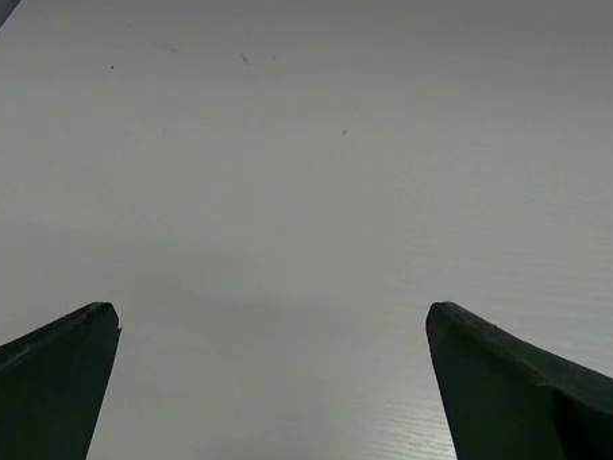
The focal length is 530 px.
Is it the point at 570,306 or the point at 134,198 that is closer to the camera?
the point at 570,306

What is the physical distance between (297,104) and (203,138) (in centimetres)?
6.2

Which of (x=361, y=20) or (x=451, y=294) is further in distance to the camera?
(x=361, y=20)

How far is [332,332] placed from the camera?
238 mm

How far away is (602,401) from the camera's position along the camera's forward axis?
3.02 inches

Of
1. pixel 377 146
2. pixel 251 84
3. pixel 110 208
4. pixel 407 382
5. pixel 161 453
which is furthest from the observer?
pixel 251 84

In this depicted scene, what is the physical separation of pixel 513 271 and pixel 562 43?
198 mm

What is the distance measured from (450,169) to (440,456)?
0.512ft

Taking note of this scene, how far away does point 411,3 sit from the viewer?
1.292 ft

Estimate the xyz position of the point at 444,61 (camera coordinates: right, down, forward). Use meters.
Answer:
(0.091, -0.111, 0.355)

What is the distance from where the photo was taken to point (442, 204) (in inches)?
11.14

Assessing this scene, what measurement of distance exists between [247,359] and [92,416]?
0.104 meters

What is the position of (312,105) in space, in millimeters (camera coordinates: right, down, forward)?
(3, -75, 326)

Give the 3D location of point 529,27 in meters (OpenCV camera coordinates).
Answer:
(0.156, -0.142, 0.379)

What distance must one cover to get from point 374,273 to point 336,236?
2.8cm

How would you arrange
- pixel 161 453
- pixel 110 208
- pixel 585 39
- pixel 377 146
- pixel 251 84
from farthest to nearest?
pixel 585 39 → pixel 251 84 → pixel 377 146 → pixel 110 208 → pixel 161 453

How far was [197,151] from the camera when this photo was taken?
0.990 ft

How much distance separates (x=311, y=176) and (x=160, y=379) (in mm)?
134

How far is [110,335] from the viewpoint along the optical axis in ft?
0.475

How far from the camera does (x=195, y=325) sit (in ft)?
0.780

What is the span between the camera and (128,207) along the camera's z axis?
27.7 cm

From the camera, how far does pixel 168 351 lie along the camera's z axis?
0.755 feet

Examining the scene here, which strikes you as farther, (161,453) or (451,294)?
(451,294)
